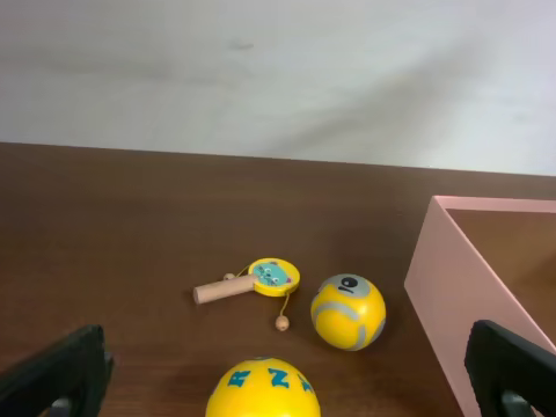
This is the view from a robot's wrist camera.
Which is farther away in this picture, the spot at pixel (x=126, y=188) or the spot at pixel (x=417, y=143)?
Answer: spot at pixel (x=417, y=143)
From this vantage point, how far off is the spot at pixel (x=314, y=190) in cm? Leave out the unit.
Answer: 53.3
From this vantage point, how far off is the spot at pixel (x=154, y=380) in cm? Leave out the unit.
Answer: 26.7
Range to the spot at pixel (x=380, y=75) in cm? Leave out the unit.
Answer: 55.9
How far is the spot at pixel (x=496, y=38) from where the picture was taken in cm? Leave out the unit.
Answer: 53.5
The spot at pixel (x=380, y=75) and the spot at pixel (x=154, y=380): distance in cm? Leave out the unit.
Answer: 49.6
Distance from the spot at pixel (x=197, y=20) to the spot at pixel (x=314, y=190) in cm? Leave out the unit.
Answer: 28.4
